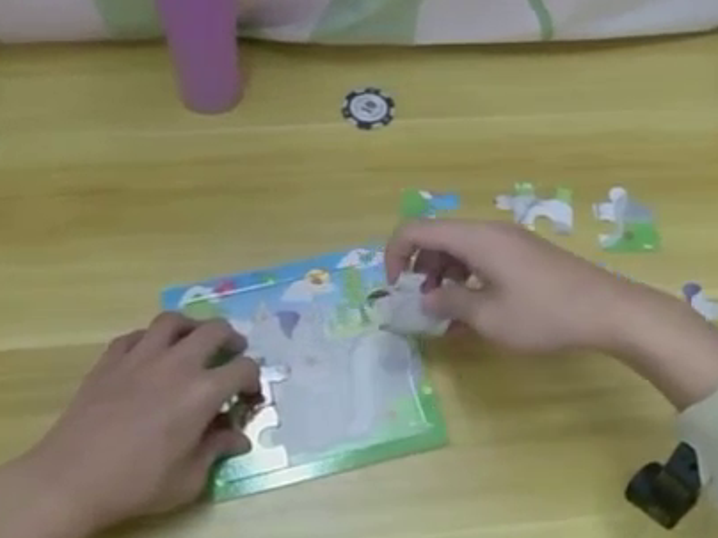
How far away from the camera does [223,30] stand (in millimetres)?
550

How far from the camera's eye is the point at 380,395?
53.2cm

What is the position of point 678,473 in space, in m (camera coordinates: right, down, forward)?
(0.146, 0.103, 0.395)

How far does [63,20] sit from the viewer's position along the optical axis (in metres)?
0.594

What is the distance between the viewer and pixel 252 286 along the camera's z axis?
0.563 m

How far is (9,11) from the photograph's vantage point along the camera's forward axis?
0.580 meters

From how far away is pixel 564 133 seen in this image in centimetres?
62.9

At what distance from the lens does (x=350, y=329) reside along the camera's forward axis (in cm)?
55.3

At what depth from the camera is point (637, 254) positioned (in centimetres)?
58.8

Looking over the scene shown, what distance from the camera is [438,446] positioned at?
52.4 centimetres
